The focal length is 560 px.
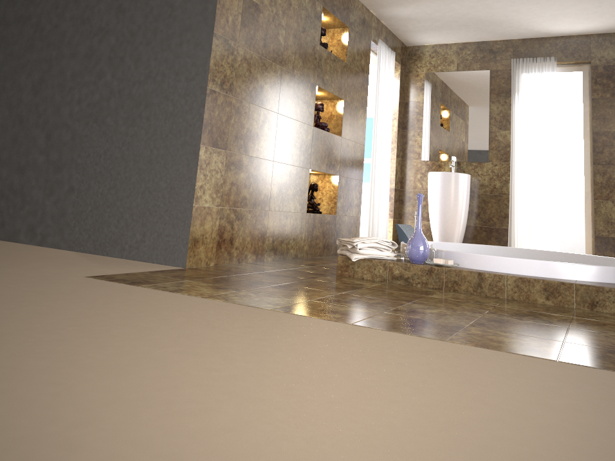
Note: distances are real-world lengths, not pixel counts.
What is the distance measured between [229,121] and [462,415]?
2.67 m

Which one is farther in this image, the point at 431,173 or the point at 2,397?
the point at 431,173

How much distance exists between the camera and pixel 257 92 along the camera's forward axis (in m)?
3.80

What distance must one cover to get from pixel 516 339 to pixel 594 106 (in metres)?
4.65

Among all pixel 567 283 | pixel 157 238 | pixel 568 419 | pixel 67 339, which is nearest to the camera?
pixel 568 419

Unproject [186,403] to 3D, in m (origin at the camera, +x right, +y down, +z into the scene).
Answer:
(-0.23, 0.32, 1.18)

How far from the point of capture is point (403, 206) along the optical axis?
669 cm

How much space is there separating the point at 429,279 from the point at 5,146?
126 inches

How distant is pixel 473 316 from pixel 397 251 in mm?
1214

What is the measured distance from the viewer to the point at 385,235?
6184 mm

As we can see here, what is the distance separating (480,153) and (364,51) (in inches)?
73.2

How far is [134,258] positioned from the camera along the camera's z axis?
139 inches

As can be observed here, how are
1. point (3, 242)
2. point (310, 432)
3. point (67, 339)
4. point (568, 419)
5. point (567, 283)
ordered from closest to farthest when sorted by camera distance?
point (310, 432) → point (568, 419) → point (67, 339) → point (567, 283) → point (3, 242)

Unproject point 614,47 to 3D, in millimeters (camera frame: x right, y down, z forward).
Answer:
(3265, -1905, 5607)

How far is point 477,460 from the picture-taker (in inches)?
40.5

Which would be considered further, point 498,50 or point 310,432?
point 498,50

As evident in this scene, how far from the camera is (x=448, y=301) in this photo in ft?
9.31

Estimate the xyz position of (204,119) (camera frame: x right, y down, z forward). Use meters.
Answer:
(-0.63, -0.66, 3.31)

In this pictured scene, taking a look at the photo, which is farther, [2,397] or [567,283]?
[567,283]

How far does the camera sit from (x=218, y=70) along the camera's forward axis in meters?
3.38

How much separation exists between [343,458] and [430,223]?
5.74 meters

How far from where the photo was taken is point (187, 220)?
3344mm

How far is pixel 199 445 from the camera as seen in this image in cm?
100
